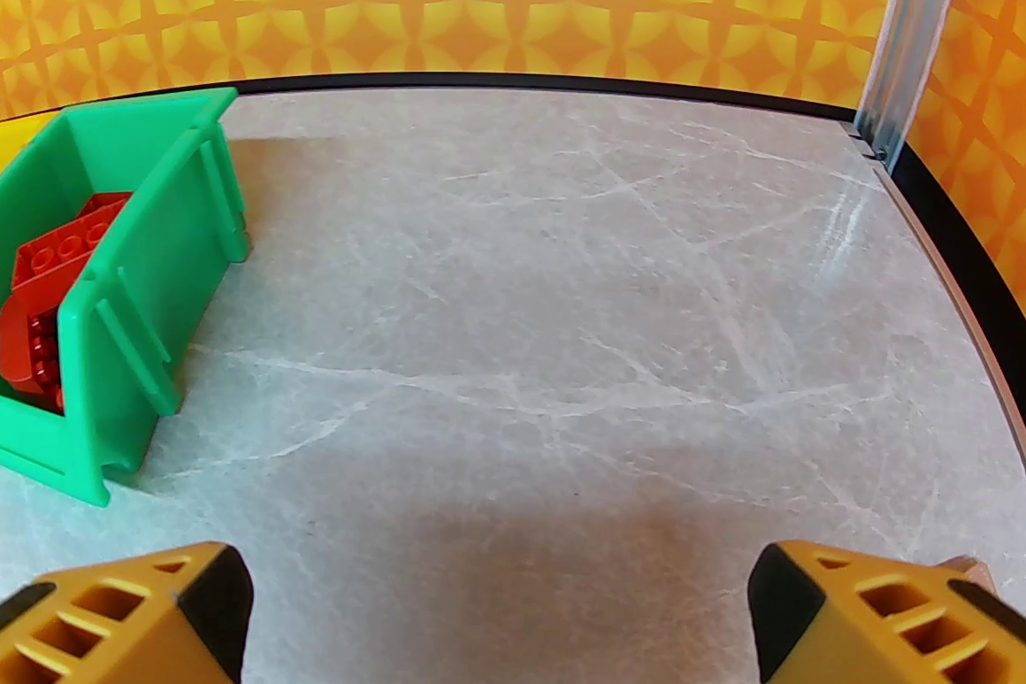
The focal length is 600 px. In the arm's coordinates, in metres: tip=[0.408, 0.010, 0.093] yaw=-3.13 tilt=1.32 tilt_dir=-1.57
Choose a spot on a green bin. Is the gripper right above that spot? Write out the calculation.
Green bin: at (128, 318)
Going straight down, the gripper lands at: (482, 658)
Gap right in the image ≈ -0.122 m
Gap up in the image ≈ 0.084 m
Image right, in the arm's axes = (cos(yaw), sin(yaw)) = (cos(-3.13), sin(-3.13)) = (-1.000, -0.012)
Image up, in the arm's axes = (-sin(yaw), cos(yaw)) = (0.012, -1.000)
Move = gap right × image right + gap up × image up = -0.122 × (-1.000, -0.012) + 0.084 × (0.012, -1.000) = (0.123, -0.083) m
New position = tip + move = (0.408, 0.010) + (0.123, -0.083) = (0.531, -0.073) m
Distance to move = √(0.123² + (-0.083)²) = 0.148 m
Lined up (within 0.02 m)? 0.148 ≥ 0.02, so no
